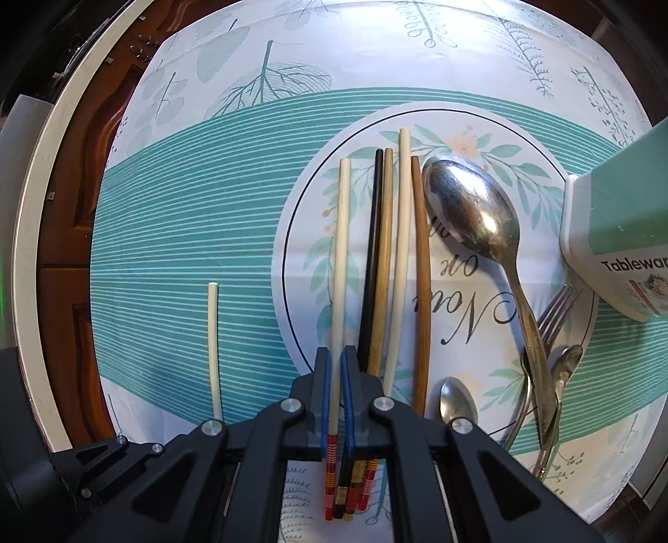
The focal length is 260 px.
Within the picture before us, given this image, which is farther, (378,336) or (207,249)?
(207,249)

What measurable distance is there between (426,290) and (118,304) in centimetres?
24.1

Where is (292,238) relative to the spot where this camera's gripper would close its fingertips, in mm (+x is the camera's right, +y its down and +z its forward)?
(-23, -62, 1)

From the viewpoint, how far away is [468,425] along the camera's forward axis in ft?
0.212

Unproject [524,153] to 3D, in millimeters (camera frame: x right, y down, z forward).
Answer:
(109, -76, 102)

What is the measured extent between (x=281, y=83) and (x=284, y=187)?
8.4 cm

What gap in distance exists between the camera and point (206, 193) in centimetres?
14.2

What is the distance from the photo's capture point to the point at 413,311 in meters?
0.119

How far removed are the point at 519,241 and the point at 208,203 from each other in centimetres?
18.2

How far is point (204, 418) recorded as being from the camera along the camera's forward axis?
0.148m

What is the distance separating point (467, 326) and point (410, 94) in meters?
0.134

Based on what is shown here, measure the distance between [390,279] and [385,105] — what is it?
0.101 meters

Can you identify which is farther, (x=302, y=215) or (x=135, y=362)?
(x=135, y=362)

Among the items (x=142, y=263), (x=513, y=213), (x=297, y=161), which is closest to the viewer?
(x=513, y=213)

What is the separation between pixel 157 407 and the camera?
160mm

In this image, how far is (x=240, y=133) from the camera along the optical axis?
13.7cm

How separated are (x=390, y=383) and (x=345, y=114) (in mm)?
149

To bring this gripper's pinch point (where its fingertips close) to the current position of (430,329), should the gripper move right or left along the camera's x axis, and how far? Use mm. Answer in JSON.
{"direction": "right", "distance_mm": 45}

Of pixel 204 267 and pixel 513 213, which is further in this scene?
pixel 204 267

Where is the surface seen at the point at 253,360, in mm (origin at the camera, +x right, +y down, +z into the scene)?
(-47, 43, 138)

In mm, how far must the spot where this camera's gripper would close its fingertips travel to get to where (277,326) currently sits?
36

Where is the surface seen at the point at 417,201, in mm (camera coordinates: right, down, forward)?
(40, -41, 114)

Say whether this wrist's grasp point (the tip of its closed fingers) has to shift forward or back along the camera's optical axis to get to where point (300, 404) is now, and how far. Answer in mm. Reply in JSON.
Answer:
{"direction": "back", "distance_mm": 51}

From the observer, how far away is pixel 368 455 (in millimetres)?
66

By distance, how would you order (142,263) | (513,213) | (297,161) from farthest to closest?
(142,263)
(297,161)
(513,213)

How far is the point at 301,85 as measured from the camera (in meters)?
0.128

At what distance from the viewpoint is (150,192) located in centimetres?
15.5
